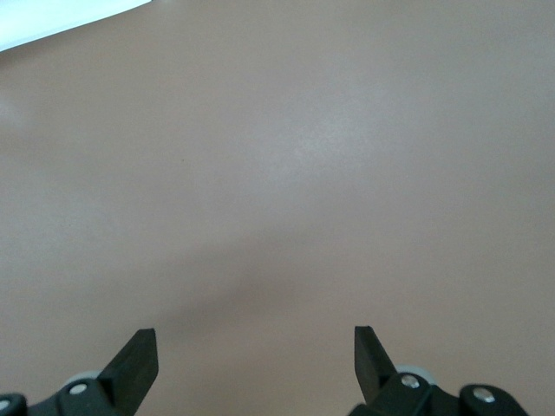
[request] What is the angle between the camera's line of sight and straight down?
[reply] 4°.
